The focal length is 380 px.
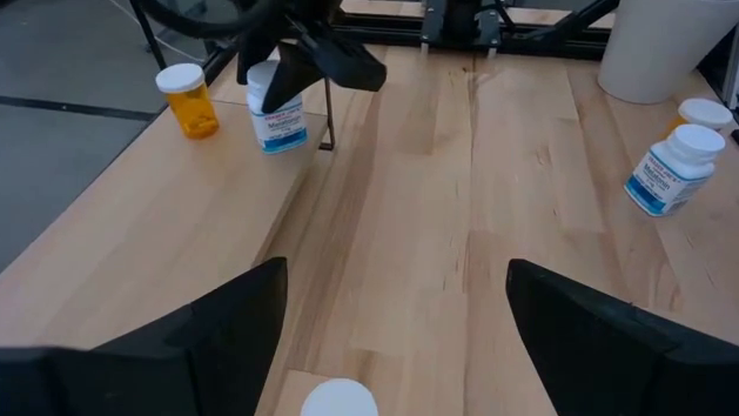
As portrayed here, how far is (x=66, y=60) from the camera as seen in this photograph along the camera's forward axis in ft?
7.756

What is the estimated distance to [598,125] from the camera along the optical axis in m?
0.494

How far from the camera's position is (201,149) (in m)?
0.403

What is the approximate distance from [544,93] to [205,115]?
45.2 cm

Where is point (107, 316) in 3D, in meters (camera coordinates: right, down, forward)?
(-0.194, 0.080, 0.278)

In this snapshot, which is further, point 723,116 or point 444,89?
point 444,89

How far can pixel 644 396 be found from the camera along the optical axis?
0.202ft

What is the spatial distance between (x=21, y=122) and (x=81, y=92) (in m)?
0.330

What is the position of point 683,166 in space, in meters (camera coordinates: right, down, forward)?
(0.290, -0.039, 0.348)

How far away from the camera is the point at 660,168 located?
0.364 metres

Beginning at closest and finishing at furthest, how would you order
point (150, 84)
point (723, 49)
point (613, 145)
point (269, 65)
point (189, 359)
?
point (189, 359), point (269, 65), point (613, 145), point (723, 49), point (150, 84)

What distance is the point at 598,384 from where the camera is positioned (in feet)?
0.235

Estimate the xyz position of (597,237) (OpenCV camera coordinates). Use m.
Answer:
(0.227, 0.030, 0.376)

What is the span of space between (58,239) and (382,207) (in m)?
0.295

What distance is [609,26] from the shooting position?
645mm

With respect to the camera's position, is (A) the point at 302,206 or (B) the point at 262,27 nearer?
(B) the point at 262,27

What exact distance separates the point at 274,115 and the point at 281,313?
0.300 meters

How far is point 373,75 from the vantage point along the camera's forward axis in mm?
281

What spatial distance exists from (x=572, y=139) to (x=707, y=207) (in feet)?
0.510

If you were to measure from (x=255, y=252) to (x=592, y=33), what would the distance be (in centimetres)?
63.3

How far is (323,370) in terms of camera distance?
0.969 ft

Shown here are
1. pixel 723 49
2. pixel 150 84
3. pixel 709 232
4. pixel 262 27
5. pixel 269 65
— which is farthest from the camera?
pixel 150 84

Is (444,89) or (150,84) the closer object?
(444,89)
